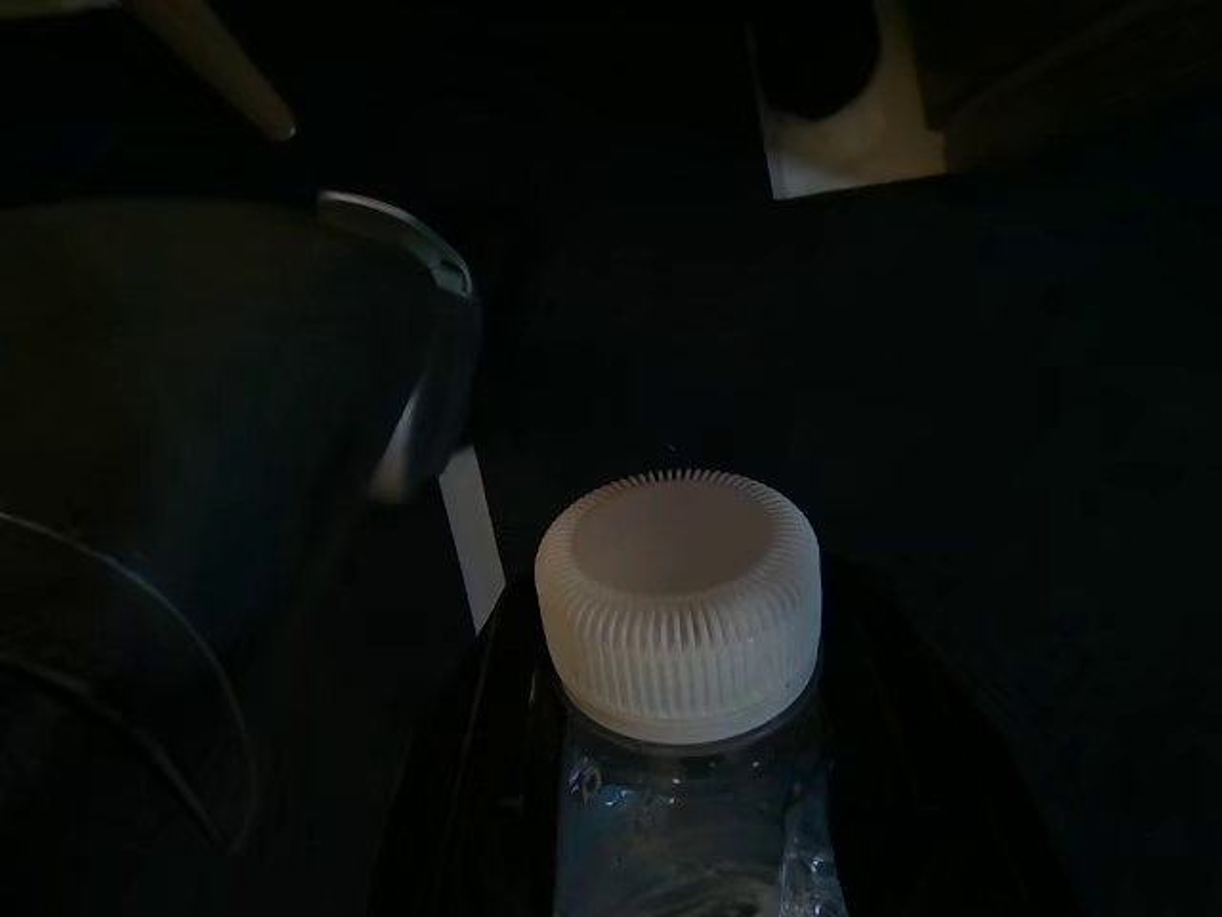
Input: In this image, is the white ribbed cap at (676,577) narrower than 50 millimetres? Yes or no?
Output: yes
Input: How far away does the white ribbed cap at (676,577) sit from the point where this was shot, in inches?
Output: roughly 2.8 inches
